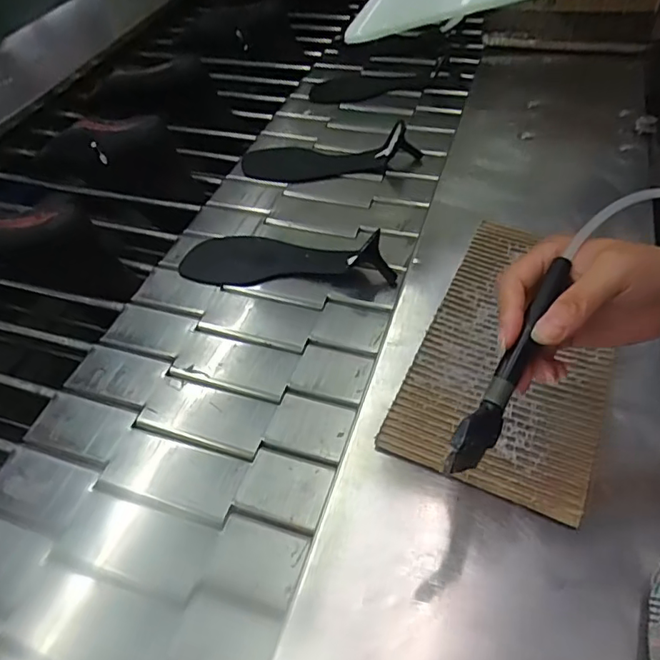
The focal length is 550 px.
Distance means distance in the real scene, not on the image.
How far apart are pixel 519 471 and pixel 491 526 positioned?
5.1 cm

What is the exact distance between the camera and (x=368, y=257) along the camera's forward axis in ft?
2.041

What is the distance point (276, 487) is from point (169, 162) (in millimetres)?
521

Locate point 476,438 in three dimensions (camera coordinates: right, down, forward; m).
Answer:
(0.080, 0.060, 0.299)

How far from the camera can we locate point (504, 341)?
311 mm

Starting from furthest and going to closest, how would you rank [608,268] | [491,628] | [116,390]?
[116,390]
[491,628]
[608,268]

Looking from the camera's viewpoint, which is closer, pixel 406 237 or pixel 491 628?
pixel 491 628

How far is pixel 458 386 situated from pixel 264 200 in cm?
42.0

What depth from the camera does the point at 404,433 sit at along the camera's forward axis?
45.3 cm

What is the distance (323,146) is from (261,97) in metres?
0.196

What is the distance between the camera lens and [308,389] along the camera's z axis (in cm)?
54.5

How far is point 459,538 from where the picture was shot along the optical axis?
1.303ft

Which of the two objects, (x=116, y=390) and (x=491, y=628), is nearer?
(x=491, y=628)

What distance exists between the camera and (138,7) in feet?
4.171

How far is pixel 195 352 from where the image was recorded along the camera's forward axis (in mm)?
586

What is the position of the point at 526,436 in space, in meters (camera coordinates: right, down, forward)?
(0.159, 0.087, 0.444)

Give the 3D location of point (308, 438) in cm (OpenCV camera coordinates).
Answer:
(-2.0, 10.1, 50.8)

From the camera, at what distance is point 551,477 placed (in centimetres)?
41.9

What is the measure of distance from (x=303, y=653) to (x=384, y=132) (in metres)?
0.745

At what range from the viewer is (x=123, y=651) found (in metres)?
0.399

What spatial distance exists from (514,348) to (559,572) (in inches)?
7.21

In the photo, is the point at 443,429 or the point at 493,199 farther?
the point at 493,199

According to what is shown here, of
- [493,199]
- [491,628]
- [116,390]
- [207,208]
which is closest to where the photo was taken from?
[491,628]
